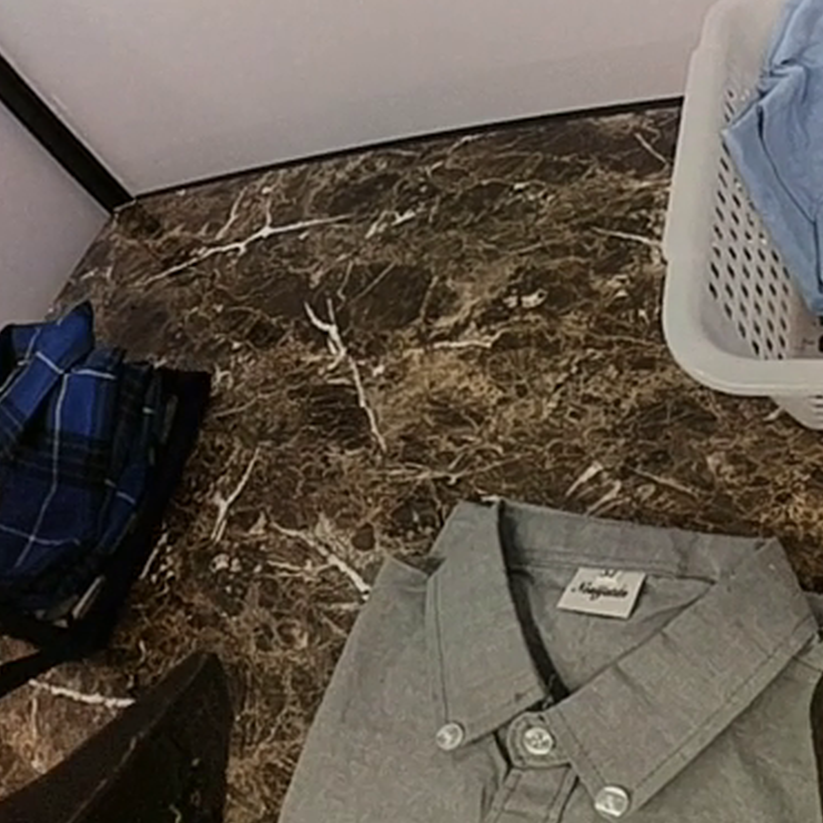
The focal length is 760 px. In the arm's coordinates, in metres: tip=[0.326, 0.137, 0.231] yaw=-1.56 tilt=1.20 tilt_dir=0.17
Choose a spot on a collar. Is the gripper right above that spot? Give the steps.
Collar: pixel (677, 690)
Spot straight below the gripper: (732, 789)
Gap right in the picture ≈ -0.016 m
Gap up in the picture ≈ 0.039 m
Picture right, in the arm's axes = (cos(yaw), sin(yaw)) = (cos(-1.56), sin(-1.56)) = (0.011, -1.000)
Picture up, in the arm's axes = (-sin(yaw), cos(yaw)) = (1.000, 0.011)
Move = gap right · picture right + gap up · picture up = -0.016 · (0.011, -1.000) + 0.039 · (1.000, 0.011) = (0.039, 0.016) m
New position = tip + move = (0.326, 0.137) + (0.039, 0.016) = (0.365, 0.153) m
Length of the move = √(0.039² + 0.016²) = 0.042 m
Lined up (within 0.02 m)? 0.042 ≥ 0.02, so no
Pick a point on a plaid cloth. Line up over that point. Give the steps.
Plaid cloth: pixel (58, 421)
Spot straight below the gripper: (732, 789)
Gap right in the picture ≈ -0.365 m
Gap up in the picture ≈ 0.200 m
Picture right, in the arm's axes = (cos(yaw), sin(yaw)) = (cos(-1.56), sin(-1.56)) = (0.011, -1.000)
Picture up, in the arm's axes = (-sin(yaw), cos(yaw)) = (1.000, 0.011)
Move = gap right · picture right + gap up · picture up = -0.365 · (0.011, -1.000) + 0.200 · (1.000, 0.011) = (0.196, 0.367) m
New position = tip + move = (0.326, 0.137) + (0.196, 0.367) = (0.522, 0.504) m
Length of the move = √(0.196² + 0.367²) = 0.416 m
Lined up to begin with (within 0.02 m)? 0.416 ≥ 0.02, so no
